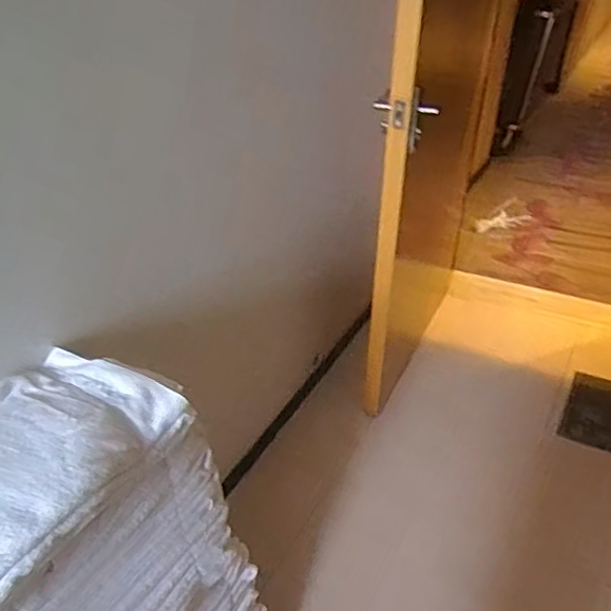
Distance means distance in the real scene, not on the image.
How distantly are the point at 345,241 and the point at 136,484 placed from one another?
4.228 feet

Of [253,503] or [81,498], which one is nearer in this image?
[81,498]

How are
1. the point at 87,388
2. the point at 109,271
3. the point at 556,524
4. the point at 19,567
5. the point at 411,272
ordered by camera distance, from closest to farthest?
1. the point at 19,567
2. the point at 87,388
3. the point at 109,271
4. the point at 556,524
5. the point at 411,272

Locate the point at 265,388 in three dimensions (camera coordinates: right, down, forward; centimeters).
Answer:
(-12.8, 26.4, 182.8)

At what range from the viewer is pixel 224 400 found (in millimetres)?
1683

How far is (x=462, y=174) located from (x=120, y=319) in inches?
63.42

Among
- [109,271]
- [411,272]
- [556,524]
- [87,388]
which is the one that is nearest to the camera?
[87,388]

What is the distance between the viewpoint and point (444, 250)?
2.49m

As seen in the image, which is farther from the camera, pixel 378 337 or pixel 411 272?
pixel 411 272

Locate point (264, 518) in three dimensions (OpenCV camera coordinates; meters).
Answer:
(-0.119, 0.611, 1.637)

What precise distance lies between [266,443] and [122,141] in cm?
108.3

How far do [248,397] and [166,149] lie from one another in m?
0.77

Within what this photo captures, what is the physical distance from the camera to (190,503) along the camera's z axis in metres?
1.02

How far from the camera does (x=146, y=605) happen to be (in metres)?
0.95

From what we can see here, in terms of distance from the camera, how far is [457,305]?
290.2 cm

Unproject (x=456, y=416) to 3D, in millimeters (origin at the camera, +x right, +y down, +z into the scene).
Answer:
(530, 400, 2115)

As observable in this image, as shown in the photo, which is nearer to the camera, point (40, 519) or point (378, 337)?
point (40, 519)

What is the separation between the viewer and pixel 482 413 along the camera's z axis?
2122 mm

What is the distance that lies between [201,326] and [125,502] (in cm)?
71.7

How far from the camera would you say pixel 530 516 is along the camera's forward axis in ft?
5.63

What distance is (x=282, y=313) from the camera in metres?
1.83

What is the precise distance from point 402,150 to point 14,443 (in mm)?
1148

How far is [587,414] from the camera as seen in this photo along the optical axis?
1912 millimetres
